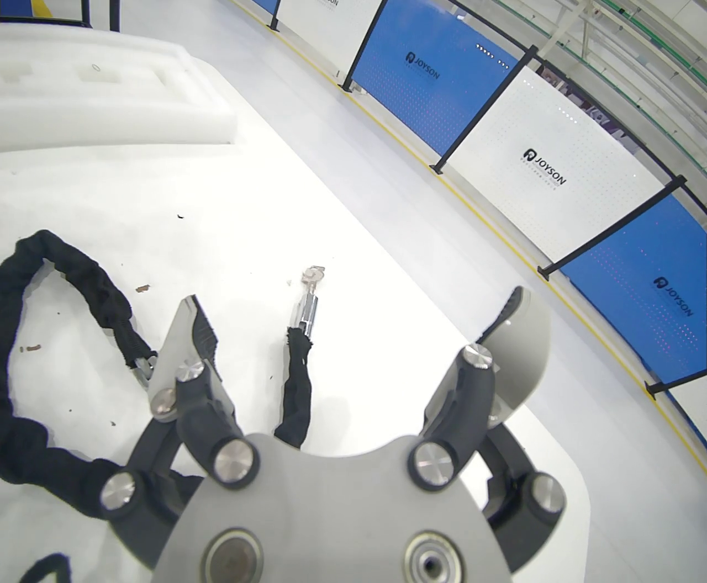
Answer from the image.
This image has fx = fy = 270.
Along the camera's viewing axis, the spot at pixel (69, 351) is eighteen centimetres out.
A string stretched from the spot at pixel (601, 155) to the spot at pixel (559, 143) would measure thirty-two centimetres.
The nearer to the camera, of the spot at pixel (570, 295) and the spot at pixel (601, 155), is the spot at pixel (601, 155).
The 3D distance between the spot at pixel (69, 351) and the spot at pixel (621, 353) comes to three hundred fifty-two centimetres.
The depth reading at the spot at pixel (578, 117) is one hundred eighty-nine centimetres.
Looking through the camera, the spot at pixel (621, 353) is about two hundred twenty-one centimetres away.
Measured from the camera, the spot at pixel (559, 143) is two hundred one centimetres away.
